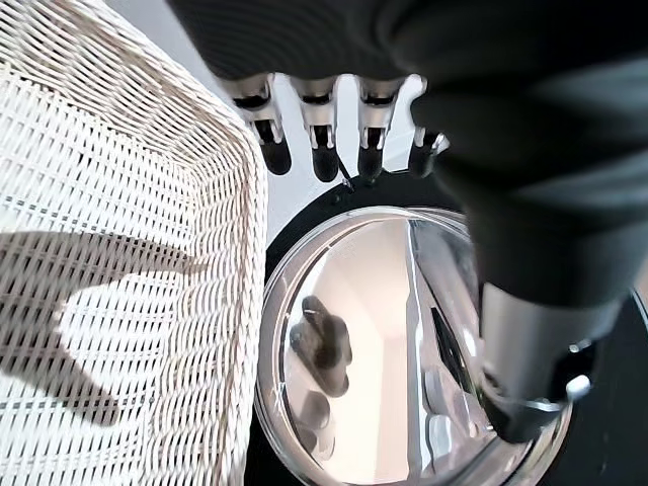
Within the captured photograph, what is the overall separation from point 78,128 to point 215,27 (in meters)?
0.212

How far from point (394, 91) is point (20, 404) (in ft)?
0.773

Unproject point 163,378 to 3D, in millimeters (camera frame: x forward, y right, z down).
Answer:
(221, -116, 81)

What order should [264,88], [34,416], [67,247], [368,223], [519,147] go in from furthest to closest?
1. [368,223]
2. [67,247]
3. [34,416]
4. [264,88]
5. [519,147]

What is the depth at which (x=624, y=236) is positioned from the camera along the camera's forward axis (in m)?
0.053

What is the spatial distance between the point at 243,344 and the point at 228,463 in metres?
0.068

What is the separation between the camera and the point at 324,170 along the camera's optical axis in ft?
0.576

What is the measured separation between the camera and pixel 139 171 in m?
0.248

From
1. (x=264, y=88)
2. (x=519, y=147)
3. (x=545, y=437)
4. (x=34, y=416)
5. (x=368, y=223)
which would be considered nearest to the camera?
(x=519, y=147)

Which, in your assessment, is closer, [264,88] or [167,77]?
[264,88]

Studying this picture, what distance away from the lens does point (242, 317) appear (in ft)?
0.732

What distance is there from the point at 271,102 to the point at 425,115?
0.080 m

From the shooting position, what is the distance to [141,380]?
212mm

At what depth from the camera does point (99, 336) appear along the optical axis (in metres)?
0.200

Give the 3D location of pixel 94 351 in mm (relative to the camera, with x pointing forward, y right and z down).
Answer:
(195, -145, 56)

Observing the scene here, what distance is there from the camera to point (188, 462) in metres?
0.194

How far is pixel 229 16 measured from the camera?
6.4cm

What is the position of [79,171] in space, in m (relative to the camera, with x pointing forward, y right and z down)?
(0.212, -0.167, -0.060)

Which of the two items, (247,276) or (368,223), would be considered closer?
(247,276)

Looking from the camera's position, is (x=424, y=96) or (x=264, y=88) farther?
(x=264, y=88)

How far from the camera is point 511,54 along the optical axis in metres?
0.045

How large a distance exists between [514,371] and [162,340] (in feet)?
0.750

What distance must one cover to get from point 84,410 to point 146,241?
0.378ft
